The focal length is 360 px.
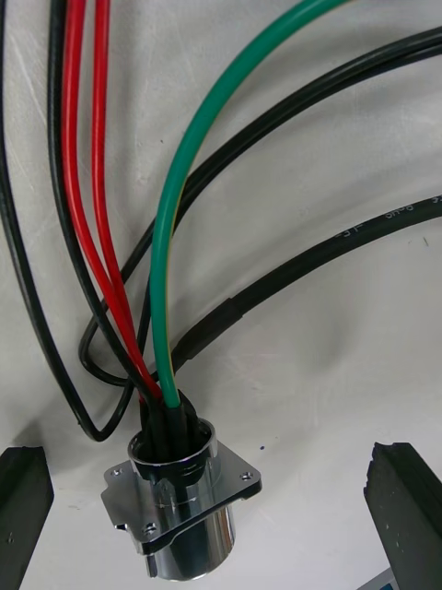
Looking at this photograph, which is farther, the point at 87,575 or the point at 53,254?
the point at 87,575

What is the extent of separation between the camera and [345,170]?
0.280 feet

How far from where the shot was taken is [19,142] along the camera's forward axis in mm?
64

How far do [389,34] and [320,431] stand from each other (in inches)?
4.68

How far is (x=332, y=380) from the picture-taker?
0.120 m

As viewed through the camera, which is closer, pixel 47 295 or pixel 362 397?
pixel 47 295

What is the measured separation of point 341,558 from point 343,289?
16.7cm

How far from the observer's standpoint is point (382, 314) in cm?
11.3

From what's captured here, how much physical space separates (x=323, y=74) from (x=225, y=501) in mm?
95

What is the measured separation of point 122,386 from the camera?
9.3cm

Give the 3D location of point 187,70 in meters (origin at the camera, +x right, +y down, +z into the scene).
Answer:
(-0.006, -0.041, 0.066)

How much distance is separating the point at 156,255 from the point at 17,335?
0.039 metres

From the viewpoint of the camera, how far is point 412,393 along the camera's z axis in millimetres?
137

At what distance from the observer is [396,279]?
0.352ft

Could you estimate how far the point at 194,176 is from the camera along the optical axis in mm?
74

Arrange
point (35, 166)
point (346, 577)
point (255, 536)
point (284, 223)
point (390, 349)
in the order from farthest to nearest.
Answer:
1. point (346, 577)
2. point (255, 536)
3. point (390, 349)
4. point (284, 223)
5. point (35, 166)

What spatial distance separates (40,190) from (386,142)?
77mm

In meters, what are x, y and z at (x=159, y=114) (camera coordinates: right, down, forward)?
(-0.011, -0.034, 0.069)

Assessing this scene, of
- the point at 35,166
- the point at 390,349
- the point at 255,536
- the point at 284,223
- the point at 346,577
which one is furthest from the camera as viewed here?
the point at 346,577

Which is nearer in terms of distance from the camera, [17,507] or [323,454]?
[17,507]

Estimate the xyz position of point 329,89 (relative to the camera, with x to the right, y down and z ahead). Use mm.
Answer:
(23, -41, 73)

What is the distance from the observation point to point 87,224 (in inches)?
2.93

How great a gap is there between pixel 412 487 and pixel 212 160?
0.283 feet
